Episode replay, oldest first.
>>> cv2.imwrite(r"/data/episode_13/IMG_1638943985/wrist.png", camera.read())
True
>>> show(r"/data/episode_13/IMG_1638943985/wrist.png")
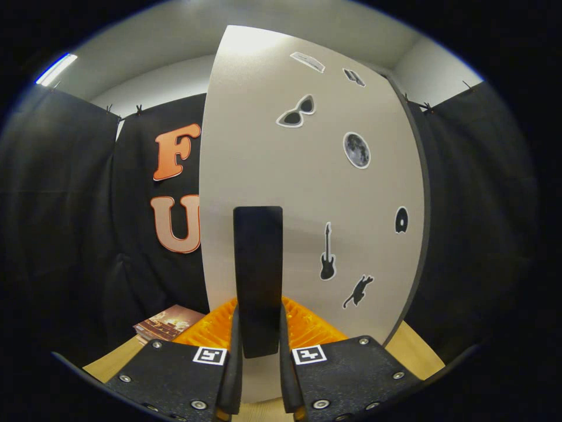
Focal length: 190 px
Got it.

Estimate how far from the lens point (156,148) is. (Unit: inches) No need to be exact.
Somewhere near 31 in.
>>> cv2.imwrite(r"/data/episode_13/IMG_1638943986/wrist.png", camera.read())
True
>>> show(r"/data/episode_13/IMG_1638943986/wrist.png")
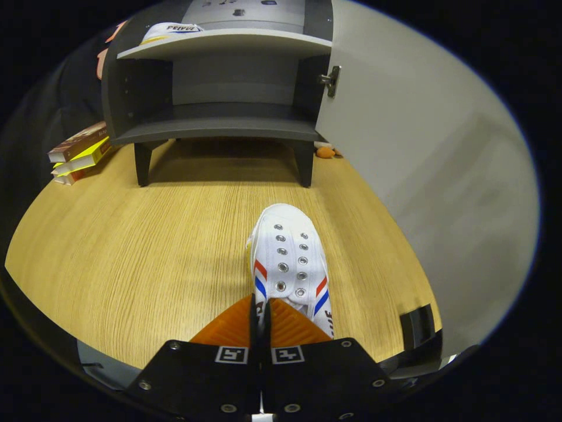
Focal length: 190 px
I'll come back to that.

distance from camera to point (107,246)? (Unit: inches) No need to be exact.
I'd estimate 7 in.
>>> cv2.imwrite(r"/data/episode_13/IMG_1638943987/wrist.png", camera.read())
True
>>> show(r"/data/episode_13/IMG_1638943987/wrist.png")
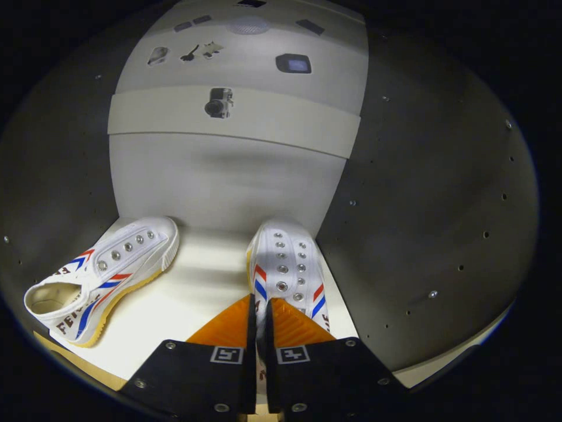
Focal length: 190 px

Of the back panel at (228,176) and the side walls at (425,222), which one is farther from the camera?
the back panel
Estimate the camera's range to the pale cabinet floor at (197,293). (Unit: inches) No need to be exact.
Looks like 7 in.
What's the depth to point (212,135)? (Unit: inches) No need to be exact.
8 in or so.
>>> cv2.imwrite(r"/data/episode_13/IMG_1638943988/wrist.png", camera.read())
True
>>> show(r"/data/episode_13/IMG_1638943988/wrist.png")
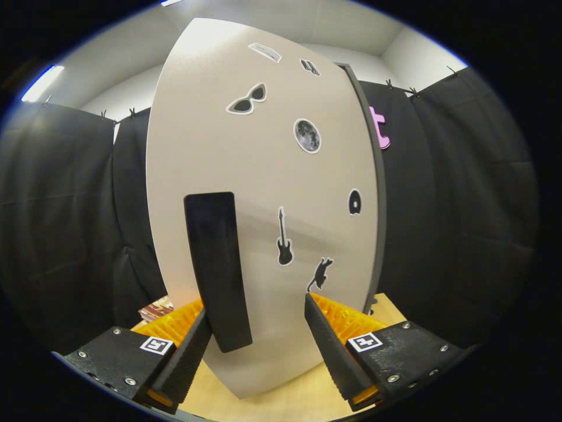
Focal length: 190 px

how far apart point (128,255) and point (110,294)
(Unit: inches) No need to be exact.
I get 12 in.
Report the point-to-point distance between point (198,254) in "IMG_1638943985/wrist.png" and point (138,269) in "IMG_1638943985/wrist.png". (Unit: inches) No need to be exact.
Roughly 16 in.
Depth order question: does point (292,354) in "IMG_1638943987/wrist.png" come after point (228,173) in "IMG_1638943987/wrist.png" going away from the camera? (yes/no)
no
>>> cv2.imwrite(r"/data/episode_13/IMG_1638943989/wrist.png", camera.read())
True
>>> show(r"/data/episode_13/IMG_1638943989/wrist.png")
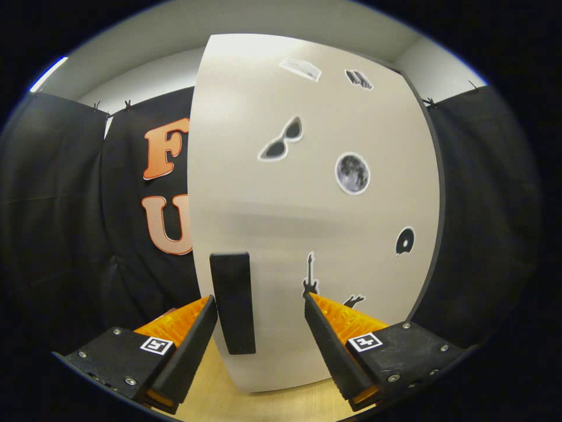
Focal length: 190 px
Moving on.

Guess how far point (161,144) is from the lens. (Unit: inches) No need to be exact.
Estimated at 27 in.
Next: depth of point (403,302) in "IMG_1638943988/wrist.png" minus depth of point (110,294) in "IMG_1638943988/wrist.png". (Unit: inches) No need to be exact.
7 in, approximately.
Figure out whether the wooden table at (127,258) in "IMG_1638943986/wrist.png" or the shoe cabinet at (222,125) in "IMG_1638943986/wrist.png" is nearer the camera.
The wooden table, by the look of it.
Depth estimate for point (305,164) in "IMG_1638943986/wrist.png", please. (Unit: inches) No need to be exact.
Depth: 14 in.
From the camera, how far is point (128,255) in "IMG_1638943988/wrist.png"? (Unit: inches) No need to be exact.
Estimated at 32 in.
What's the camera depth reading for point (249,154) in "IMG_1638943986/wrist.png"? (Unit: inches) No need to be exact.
Depth: 16 in.
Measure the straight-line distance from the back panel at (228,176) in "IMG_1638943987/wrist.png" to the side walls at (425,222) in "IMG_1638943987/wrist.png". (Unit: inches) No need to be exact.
Estimated: 9 in.
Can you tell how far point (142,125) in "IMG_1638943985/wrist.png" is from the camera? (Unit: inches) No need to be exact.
About 32 in from the camera.
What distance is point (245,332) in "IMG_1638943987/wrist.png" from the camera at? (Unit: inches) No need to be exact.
3 in.
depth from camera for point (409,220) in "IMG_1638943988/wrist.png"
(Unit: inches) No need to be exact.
I'd estimate 32 in.
